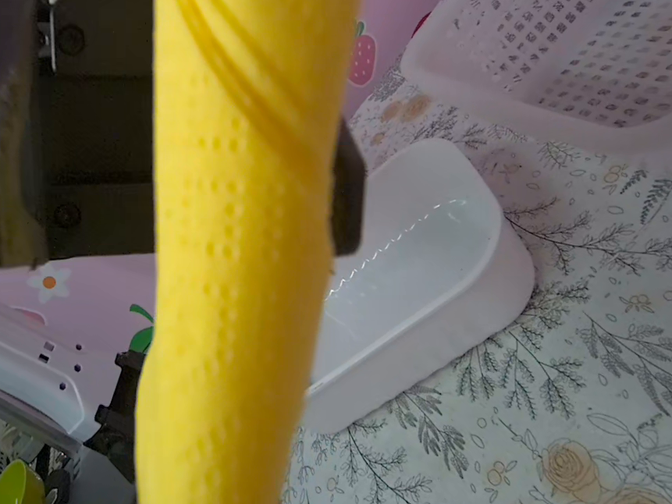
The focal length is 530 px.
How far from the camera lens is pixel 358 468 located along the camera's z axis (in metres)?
0.440

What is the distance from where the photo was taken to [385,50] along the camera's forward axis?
0.794 m

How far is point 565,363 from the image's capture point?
38.2cm

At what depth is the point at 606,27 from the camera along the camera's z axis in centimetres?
49.5

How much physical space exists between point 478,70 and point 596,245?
0.587 ft

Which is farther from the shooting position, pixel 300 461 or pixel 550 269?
pixel 300 461

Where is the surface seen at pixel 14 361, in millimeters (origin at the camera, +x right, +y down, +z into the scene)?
(-256, 85, 384)

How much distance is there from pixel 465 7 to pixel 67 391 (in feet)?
1.500

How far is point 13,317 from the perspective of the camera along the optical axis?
0.400 meters

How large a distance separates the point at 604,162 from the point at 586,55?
114 mm

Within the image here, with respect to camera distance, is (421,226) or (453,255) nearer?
(453,255)

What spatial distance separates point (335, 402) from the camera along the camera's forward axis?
1.417 feet

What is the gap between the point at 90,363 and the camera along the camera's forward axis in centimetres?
43.0

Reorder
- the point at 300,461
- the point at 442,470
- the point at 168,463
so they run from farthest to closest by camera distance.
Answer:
the point at 300,461 > the point at 442,470 > the point at 168,463

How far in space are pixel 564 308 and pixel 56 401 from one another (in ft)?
1.233

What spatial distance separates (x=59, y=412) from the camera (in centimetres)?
40.7

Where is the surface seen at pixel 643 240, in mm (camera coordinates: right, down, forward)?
(180, -11, 390)

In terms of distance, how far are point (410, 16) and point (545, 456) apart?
23.94 inches

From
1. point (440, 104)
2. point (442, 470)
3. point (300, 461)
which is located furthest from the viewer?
point (440, 104)

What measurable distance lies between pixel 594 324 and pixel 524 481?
0.321 feet

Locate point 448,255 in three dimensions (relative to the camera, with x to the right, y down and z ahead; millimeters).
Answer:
(86, -1, 486)

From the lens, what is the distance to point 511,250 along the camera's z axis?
1.278 ft
